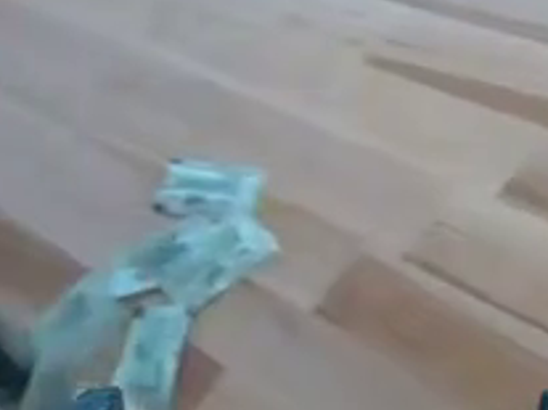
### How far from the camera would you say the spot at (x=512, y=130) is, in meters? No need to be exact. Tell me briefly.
The distance from the camera to the spot at (x=512, y=130) is 0.42 meters.

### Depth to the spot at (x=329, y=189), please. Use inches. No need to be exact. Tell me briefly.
Along the camera's viewing axis, the spot at (x=329, y=189) is 18 inches out.

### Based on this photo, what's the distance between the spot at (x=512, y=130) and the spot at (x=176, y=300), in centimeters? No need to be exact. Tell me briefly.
The distance of the spot at (x=512, y=130) from the spot at (x=176, y=300) is about 19 centimeters.

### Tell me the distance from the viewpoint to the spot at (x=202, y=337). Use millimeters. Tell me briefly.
The spot at (x=202, y=337) appears at a camera distance of 428 millimeters.

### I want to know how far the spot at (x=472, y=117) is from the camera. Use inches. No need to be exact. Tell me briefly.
Measured from the camera, the spot at (x=472, y=117) is 17 inches away.

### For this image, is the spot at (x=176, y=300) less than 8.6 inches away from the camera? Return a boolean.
false

